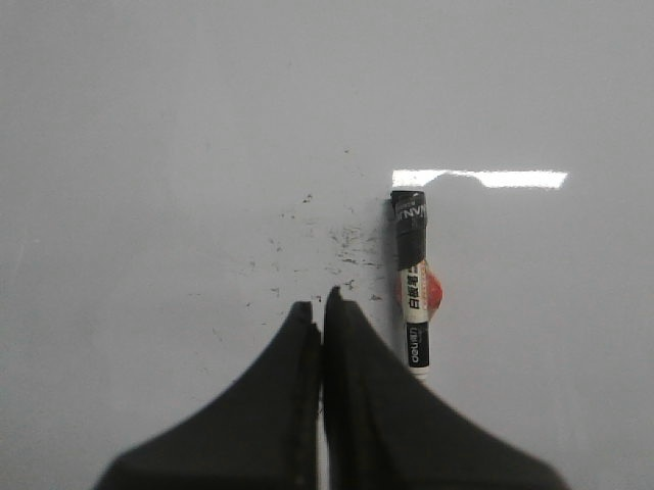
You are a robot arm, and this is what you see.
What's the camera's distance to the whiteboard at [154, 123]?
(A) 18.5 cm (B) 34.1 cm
B
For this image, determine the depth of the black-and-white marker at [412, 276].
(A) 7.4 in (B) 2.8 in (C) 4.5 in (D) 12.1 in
D
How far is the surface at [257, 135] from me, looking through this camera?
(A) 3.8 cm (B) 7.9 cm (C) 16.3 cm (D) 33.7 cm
D
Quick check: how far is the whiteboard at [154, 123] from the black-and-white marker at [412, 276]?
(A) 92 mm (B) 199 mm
B
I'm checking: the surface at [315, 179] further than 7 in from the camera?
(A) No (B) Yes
B
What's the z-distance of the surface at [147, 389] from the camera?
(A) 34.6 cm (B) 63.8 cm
A
